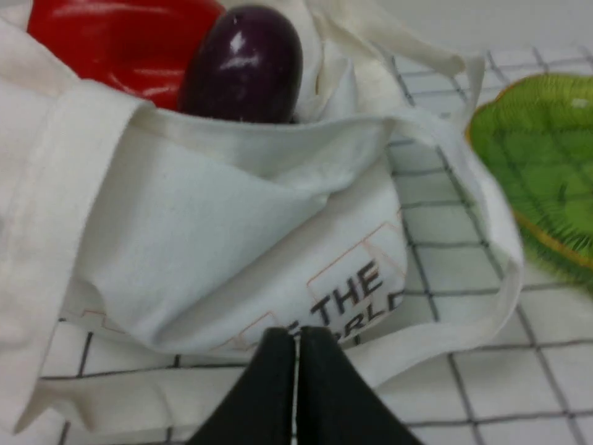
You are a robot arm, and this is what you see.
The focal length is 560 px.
The spot at pixel (33, 265) lies at roughly 17.1 centimeters from the camera.
The spot at pixel (44, 425) lies at roughly 24.9 centimeters from the camera.
The spot at pixel (283, 99) lies at roughly 21.1 centimeters from the camera.
The spot at pixel (33, 320) lies at roughly 17.5 centimeters from the camera.
The spot at pixel (224, 52) lies at roughly 20.3 centimeters from the camera.
The spot at pixel (22, 339) lies at roughly 17.8 centimeters from the camera.
The range from the camera to the spot at pixel (130, 60) is 22.8 centimeters.
The real-world distance between the spot at pixel (22, 339) and the spot at pixel (130, 60) is approximately 11.7 centimeters.
